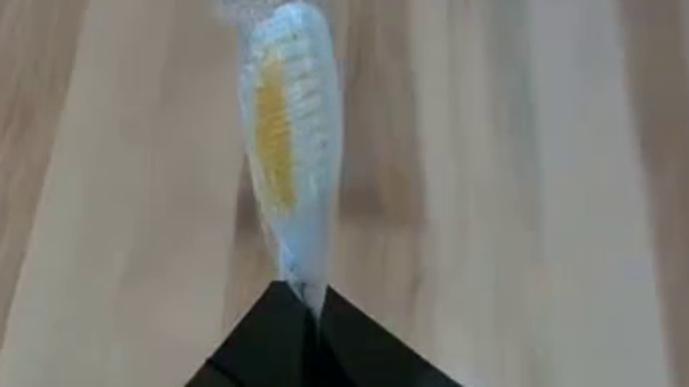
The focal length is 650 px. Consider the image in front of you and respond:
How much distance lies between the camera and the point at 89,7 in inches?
12.51

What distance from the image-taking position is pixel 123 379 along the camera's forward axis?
0.245 m

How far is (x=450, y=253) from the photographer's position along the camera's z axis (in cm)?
28.4

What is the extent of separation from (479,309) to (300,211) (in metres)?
0.177

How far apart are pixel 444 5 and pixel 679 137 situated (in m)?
0.123

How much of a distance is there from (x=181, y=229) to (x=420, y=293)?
0.103 m

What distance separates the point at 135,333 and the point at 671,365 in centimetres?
21.0

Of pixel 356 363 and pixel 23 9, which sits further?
pixel 23 9

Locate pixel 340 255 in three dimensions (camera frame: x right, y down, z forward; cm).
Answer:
(-0.3, 2.6, 27.7)

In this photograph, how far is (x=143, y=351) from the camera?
251mm

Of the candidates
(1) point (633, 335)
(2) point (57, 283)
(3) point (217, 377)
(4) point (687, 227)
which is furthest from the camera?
(4) point (687, 227)

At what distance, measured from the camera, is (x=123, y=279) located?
262mm

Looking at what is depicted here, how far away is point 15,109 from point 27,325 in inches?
4.18

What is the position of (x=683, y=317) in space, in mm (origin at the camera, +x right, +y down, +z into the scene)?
(133, 50, 283)

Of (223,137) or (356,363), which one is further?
(223,137)

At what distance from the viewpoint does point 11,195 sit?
0.271 meters

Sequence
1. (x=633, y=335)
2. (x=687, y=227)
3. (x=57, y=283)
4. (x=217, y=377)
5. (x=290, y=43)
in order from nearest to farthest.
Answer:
(x=217, y=377) → (x=290, y=43) → (x=57, y=283) → (x=633, y=335) → (x=687, y=227)

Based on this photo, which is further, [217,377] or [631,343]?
[631,343]

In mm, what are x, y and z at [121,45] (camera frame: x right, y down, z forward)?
(-110, -74, 310)

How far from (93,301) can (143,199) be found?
5.0 centimetres

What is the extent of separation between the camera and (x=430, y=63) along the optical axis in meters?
0.324

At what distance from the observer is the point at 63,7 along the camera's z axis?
0.316 metres

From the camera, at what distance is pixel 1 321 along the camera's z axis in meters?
0.247
